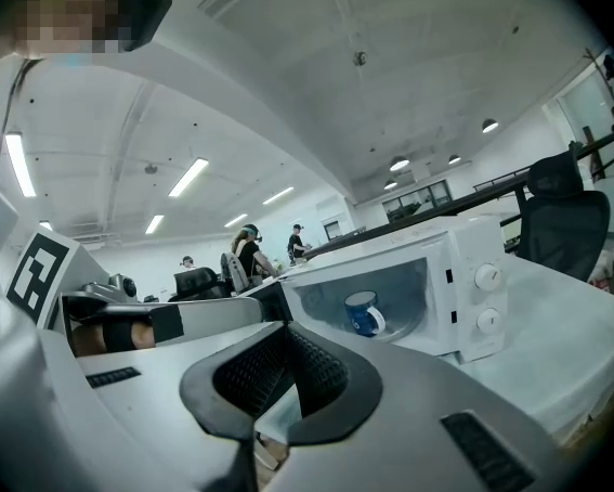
which farther the point at (x=281, y=175) vs the blue cup at (x=364, y=312) ... The point at (x=281, y=175)
the point at (x=301, y=94) depth estimate ... 2.1 meters
the point at (x=190, y=113) camera distance ... 1.7 meters
